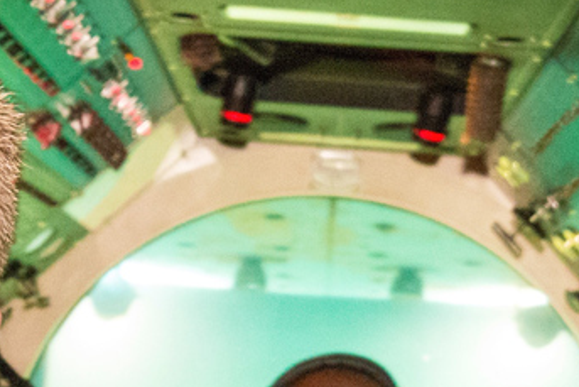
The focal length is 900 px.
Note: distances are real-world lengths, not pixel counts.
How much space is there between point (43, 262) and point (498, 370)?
2.61 metres

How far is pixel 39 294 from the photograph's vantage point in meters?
4.67

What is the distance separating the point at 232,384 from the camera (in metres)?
5.16

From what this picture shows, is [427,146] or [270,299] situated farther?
[270,299]

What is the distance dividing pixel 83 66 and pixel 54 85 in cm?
15

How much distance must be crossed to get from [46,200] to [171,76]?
2.67 feet

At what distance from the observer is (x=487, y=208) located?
4.77m

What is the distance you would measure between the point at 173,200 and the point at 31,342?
3.49 feet

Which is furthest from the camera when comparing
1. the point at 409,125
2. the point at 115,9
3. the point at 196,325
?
the point at 196,325

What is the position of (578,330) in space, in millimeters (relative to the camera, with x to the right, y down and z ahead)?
(1484, 709, 4797)

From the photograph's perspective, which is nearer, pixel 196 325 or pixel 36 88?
pixel 36 88

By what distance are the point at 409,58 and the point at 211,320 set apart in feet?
6.81

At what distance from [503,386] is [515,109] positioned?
1759mm

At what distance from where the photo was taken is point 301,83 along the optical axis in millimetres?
4139

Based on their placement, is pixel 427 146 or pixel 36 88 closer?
pixel 36 88

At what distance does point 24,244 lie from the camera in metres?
4.29

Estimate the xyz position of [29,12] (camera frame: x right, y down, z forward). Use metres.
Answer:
(-0.88, -0.61, 3.01)

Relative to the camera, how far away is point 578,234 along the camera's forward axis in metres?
4.50

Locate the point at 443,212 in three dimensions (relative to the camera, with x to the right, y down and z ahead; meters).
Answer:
(0.79, 0.10, 4.76)

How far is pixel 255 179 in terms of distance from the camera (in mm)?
4774

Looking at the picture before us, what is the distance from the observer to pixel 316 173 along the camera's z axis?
4.77m

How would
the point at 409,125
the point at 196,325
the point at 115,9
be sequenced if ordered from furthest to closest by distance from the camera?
the point at 196,325 → the point at 409,125 → the point at 115,9

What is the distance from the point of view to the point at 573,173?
4152mm
